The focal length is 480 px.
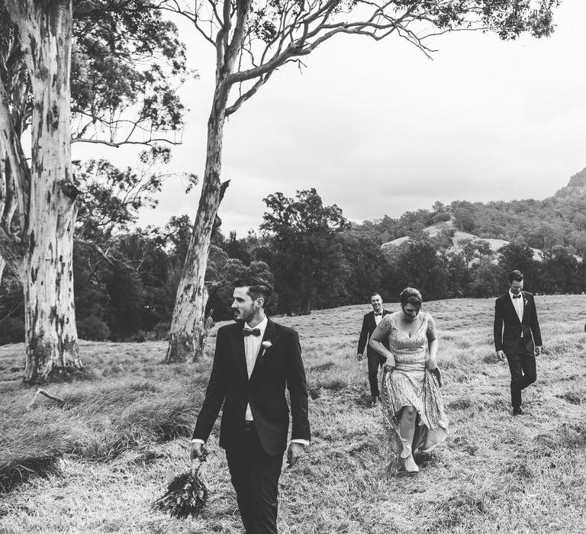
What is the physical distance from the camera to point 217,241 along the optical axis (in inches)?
2410

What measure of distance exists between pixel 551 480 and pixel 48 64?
11506 millimetres

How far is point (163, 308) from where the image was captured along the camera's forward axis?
169ft

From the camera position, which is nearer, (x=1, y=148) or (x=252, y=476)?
(x=252, y=476)

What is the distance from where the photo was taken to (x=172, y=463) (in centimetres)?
543

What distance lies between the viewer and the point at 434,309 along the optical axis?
44.9 meters

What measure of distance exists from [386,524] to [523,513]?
1140 mm

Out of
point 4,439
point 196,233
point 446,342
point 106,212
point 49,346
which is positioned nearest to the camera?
point 4,439

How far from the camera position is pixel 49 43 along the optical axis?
408 inches

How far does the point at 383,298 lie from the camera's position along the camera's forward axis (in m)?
61.2

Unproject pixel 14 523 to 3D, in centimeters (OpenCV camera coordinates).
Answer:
(-232, 214, 403)

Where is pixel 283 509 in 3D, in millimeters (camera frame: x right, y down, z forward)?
(-88, 2228, 4453)

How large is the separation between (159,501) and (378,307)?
533 centimetres

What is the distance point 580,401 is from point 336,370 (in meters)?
4.42

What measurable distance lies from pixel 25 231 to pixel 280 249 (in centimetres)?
4124

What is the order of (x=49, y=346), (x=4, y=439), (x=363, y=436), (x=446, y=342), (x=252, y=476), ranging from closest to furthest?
1. (x=252, y=476)
2. (x=4, y=439)
3. (x=363, y=436)
4. (x=49, y=346)
5. (x=446, y=342)

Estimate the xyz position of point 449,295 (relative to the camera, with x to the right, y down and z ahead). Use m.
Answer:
(20.84, 3.82, 64.69)

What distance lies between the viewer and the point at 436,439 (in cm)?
528

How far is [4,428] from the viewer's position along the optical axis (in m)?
5.58

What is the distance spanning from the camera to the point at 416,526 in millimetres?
3951

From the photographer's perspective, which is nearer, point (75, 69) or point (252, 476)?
point (252, 476)

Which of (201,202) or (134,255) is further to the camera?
(134,255)

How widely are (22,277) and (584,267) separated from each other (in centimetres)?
7156
